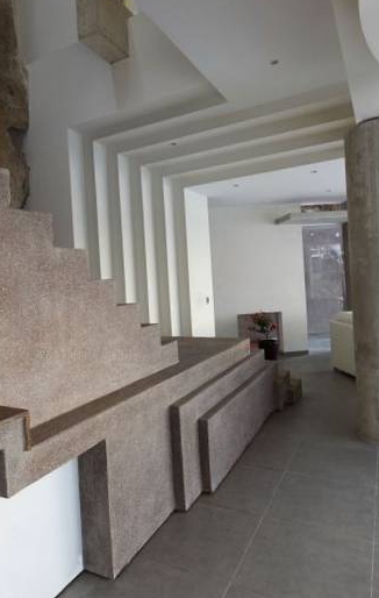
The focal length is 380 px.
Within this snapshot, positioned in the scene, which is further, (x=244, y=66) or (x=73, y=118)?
(x=73, y=118)

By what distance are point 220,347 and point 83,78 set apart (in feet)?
11.7

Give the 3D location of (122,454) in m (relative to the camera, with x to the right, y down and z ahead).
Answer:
(-0.38, 0.87, 2.18)

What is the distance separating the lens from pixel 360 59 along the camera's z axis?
8.12 feet

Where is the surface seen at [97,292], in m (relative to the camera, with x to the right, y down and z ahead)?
(-0.54, -0.04, 2.18)

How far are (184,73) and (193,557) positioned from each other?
405cm

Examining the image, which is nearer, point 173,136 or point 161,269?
point 173,136

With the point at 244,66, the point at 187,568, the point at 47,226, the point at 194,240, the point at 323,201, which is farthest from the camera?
the point at 323,201

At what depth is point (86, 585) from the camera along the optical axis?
2049 mm

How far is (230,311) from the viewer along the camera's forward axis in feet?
26.9

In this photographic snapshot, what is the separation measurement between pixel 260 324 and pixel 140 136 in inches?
150

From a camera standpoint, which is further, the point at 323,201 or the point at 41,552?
the point at 323,201

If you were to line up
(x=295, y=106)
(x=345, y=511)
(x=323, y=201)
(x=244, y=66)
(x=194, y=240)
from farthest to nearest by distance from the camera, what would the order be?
(x=323, y=201)
(x=194, y=240)
(x=295, y=106)
(x=244, y=66)
(x=345, y=511)

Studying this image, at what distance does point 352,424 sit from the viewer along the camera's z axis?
4150 mm

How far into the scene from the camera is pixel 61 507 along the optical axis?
2025 millimetres

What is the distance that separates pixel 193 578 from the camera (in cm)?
208

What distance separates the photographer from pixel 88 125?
4643 millimetres

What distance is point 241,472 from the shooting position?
3.22 m

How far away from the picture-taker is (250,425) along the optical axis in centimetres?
378

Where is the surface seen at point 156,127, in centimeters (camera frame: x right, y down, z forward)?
(-41, -210, 458)

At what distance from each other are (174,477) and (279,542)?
2.48ft

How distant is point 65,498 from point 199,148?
4.27 metres

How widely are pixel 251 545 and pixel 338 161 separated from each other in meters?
4.56
